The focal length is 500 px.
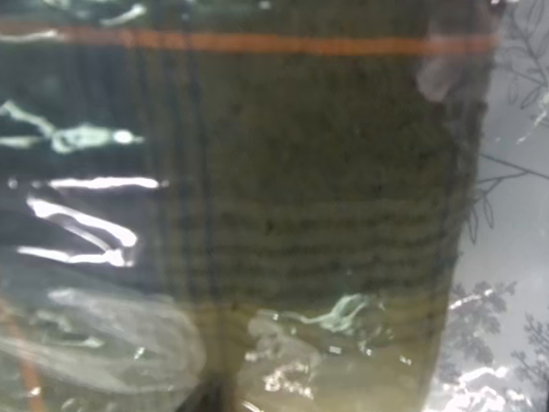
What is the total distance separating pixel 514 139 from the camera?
108 mm

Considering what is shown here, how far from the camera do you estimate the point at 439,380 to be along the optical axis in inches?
5.28

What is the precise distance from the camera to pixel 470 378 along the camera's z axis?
0.131m

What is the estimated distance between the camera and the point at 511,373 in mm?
127

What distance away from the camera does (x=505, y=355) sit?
0.413ft

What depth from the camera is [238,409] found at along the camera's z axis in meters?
0.140

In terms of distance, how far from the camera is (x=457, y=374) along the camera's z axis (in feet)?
0.432
